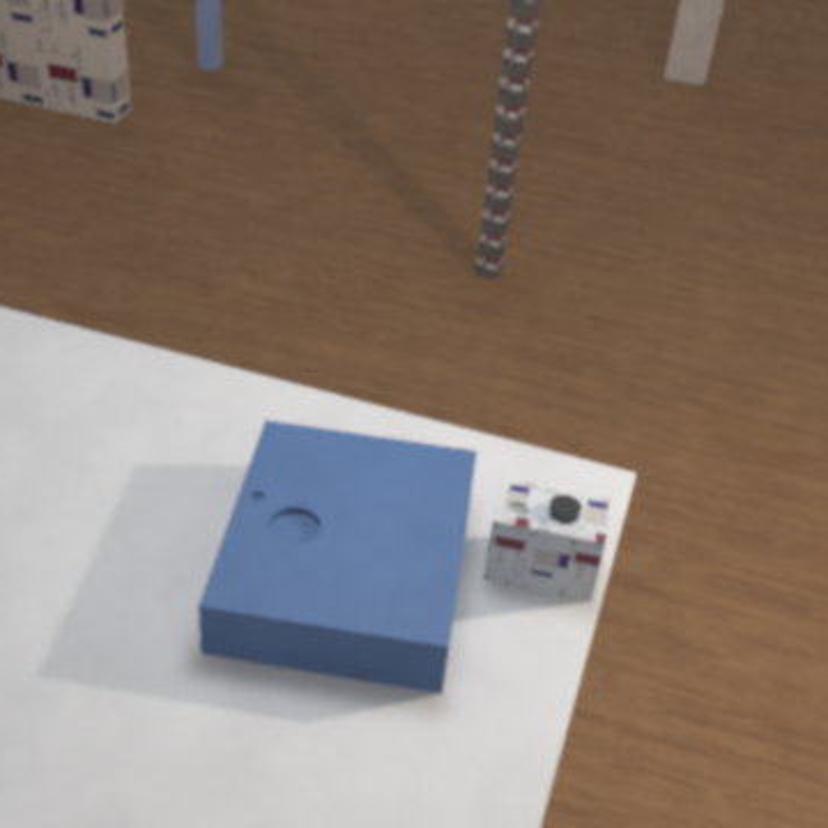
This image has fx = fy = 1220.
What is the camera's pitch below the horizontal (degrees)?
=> 40°.
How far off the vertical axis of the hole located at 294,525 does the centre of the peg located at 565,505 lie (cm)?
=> 19 cm.
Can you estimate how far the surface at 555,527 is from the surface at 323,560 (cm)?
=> 16 cm.
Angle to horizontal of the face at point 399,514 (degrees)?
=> 0°.
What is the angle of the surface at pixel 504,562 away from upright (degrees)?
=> 0°.
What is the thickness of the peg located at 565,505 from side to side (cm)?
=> 2 cm.
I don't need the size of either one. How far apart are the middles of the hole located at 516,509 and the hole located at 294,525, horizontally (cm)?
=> 15 cm.
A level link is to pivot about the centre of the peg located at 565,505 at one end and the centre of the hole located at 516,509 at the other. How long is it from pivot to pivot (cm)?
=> 3 cm.
